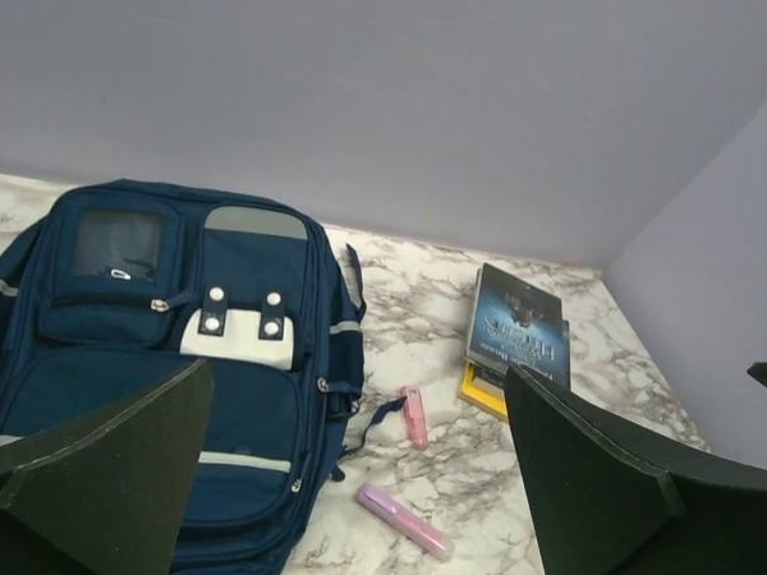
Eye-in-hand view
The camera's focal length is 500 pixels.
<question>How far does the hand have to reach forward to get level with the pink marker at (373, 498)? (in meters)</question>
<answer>0.109 meters ahead.</answer>
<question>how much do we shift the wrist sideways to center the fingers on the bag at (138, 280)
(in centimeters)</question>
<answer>Should be 23.4 centimeters to the left.</answer>
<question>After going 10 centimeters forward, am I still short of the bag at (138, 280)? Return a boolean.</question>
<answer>True</answer>
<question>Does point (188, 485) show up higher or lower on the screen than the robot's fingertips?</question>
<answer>In the picture, point (188, 485) appears lower than the robot's fingertips.</answer>
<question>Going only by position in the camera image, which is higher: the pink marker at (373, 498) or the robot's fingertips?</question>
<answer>The robot's fingertips are higher in the camera image.</answer>
